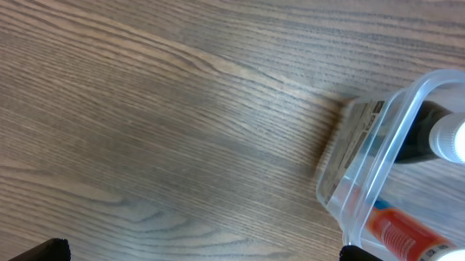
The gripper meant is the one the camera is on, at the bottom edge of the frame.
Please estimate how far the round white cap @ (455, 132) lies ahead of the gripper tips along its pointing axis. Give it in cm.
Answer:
7.5 centimetres
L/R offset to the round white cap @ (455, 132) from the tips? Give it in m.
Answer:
right by 0.142 metres
